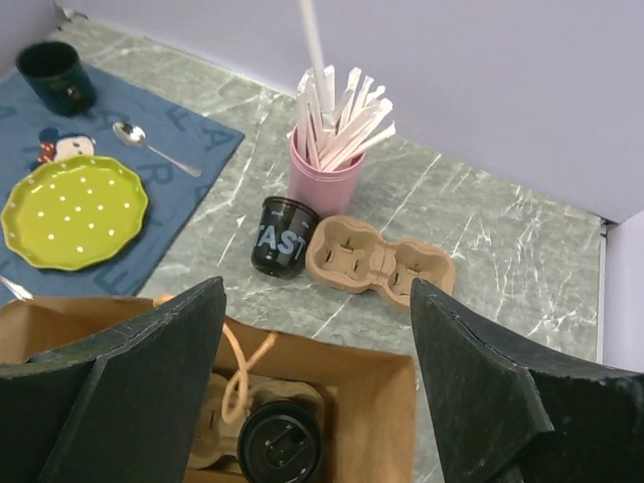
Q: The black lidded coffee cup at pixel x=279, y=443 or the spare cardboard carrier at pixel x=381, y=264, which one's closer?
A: the black lidded coffee cup
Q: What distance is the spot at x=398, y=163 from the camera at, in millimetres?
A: approximately 733 mm
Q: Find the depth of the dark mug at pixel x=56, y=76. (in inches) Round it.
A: approximately 24 in
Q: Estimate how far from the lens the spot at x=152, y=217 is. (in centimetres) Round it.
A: approximately 61 cm
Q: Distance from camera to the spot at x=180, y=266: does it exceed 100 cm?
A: nope
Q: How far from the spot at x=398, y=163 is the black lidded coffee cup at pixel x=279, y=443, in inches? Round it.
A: approximately 20 in
